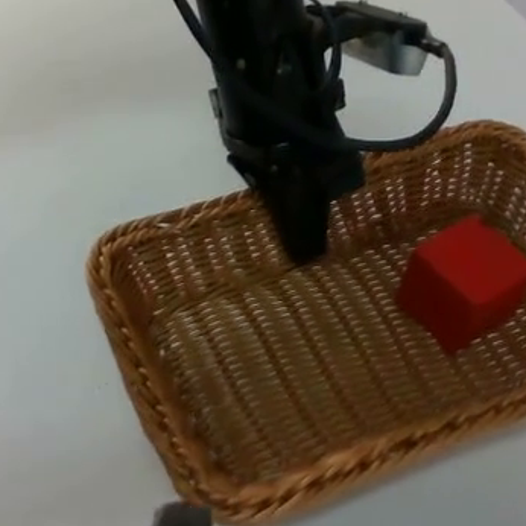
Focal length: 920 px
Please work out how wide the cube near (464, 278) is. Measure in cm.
7.4
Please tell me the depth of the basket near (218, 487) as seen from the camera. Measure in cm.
46.4
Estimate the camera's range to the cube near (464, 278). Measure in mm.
557
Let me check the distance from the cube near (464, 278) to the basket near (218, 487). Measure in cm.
20.6
